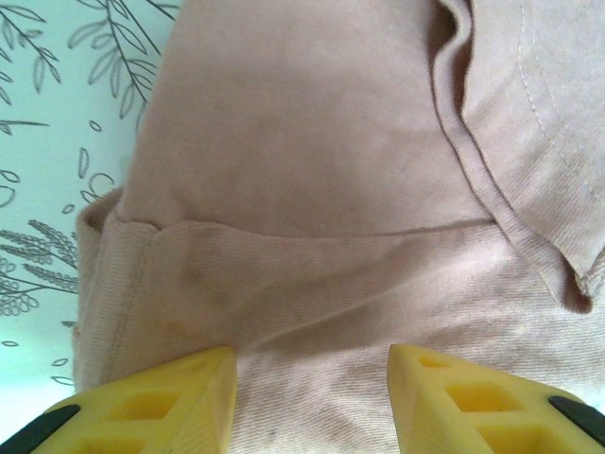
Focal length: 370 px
(1) Please determine whether point (261,384) is closer to the camera than point (576,372). True or false?
Solution: true
(2) Is the dusty-pink t-shirt near (312,170) at less than 4 centimetres from the camera? True or false?
Solution: false
(3) What is the distance between the camera and the leaf-print table near (56,142)? Report lengths in centimetres. Number only.
Solution: 8.6
(4) depth of point (390,186)
Report lengths in centimetres. Number only.
Solution: 10.1
(5) For this image, determine the depth of point (191,134). Report lengths in centimetres. Number only.
Solution: 8.8
(6) Estimate depth: point (11,118). Report lengths in centimetres. Number only.
Solution: 8.3
